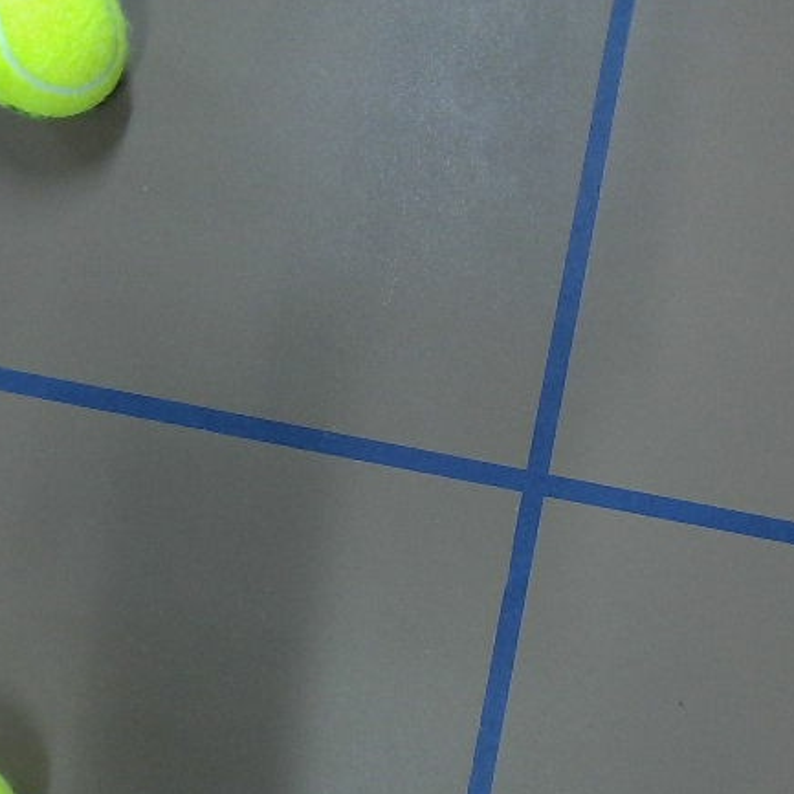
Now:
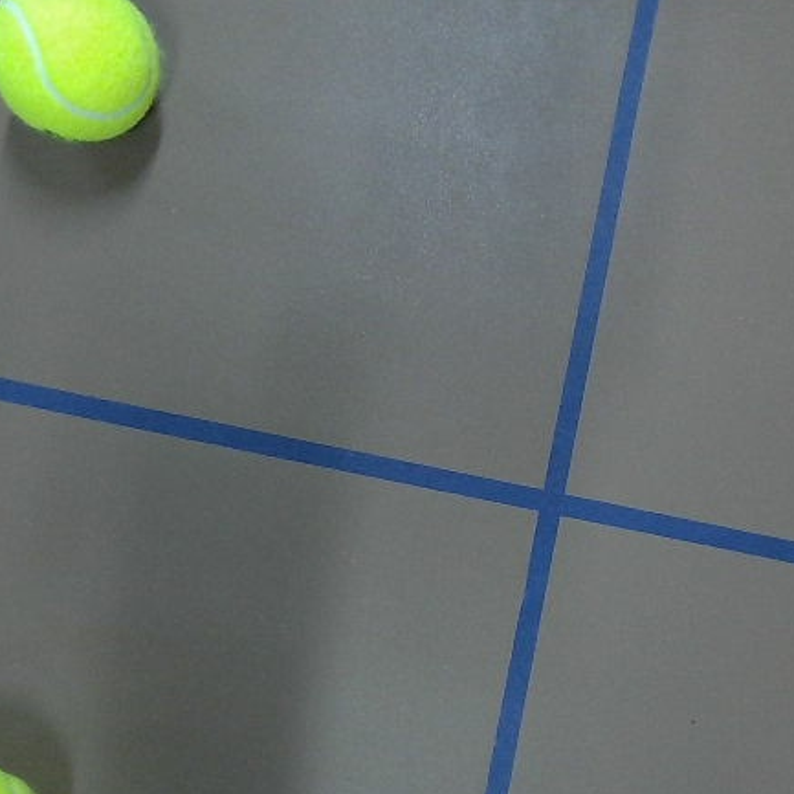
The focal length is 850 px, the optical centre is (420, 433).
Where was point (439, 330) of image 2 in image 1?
[419, 309]
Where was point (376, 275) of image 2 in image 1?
[354, 253]
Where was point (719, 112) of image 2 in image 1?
[704, 82]
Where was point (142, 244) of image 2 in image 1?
[113, 223]
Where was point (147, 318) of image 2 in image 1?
[119, 299]
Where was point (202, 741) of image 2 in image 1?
[182, 730]
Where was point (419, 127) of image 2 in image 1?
[396, 100]
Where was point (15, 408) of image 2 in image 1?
out of view
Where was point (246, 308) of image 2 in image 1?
[221, 288]
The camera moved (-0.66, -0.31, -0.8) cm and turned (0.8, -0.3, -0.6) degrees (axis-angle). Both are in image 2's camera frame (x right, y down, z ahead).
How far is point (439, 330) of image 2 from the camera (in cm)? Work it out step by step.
Same point in image 1: (419, 309)
Lens distortion: small
Corrected for the turn = (419, 309) rotated by (-0.8, 0.3, 0.6) degrees = (425, 321)
Disparity in x = 425 - 439 = -14 px
Pixels from centre = 425 - 420 = 5 px
Depth = (focal length · move right - pixels from centre · move ahead) / disparity = (850 · (-0.66) - 5 · (-0.8)) / (-14) = (-561 - (-4)) / (-14) = -557 / (-14) = 39.8 cm
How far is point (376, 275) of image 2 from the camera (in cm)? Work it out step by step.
Same point in image 1: (354, 253)
Lens distortion: small
Corrected for the turn = (354, 253) rotated by (-0.8, 0.3, 0.6) degrees = (360, 265)
Disparity in x = 360 - 376 = -16 px
Pixels from centre = 360 - 420 = -60 px
Depth = (focal length · move right - pixels from centre · move ahead) / disparity = (850 · (-0.66) - (-60) · (-0.8)) / (-16) = (-561 - 48) / (-16) = -609 / (-16) = 38.1 cm
